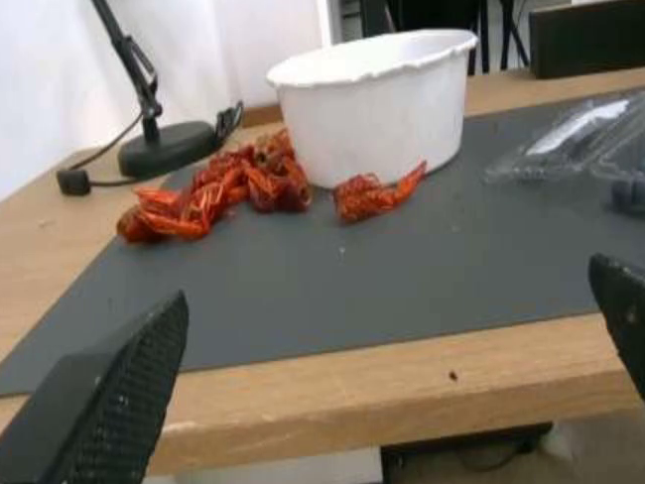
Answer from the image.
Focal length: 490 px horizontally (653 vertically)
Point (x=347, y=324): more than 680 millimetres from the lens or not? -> Nope.
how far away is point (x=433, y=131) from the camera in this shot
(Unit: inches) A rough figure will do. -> I'd estimate 18 inches.
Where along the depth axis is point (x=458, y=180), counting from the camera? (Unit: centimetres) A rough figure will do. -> 46 centimetres.
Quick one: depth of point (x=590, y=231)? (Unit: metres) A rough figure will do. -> Its depth is about 0.34 metres.
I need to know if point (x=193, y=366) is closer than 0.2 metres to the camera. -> Nope.
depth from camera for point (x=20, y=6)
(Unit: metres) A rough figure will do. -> Maybe 0.84 metres.
